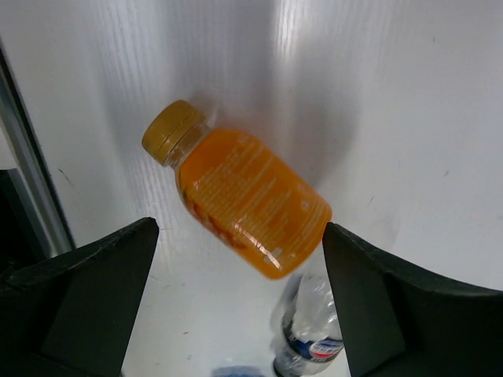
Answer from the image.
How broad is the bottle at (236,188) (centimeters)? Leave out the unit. 5.7
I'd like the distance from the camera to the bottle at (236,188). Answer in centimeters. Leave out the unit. 16.6
